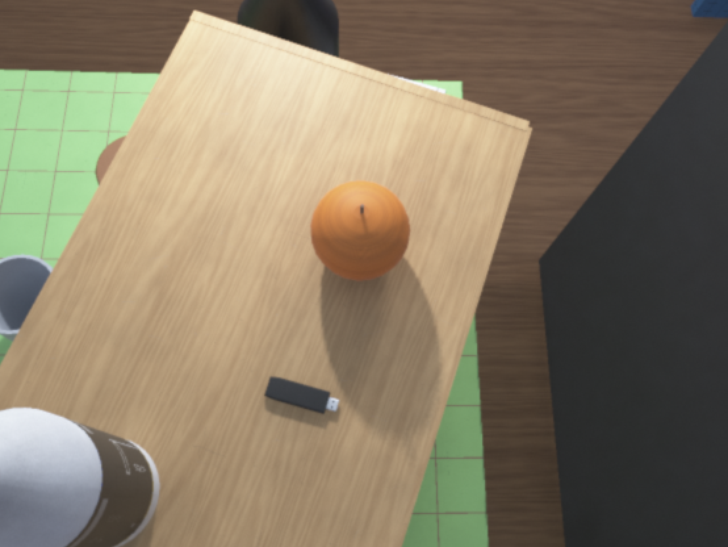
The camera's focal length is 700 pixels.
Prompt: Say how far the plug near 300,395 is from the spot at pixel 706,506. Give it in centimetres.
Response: 60.1

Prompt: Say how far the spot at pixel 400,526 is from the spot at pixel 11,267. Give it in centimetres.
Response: 45.3

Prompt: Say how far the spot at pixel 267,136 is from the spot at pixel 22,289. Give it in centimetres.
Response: 34.9

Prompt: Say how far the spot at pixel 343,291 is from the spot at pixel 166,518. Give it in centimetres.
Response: 18.4

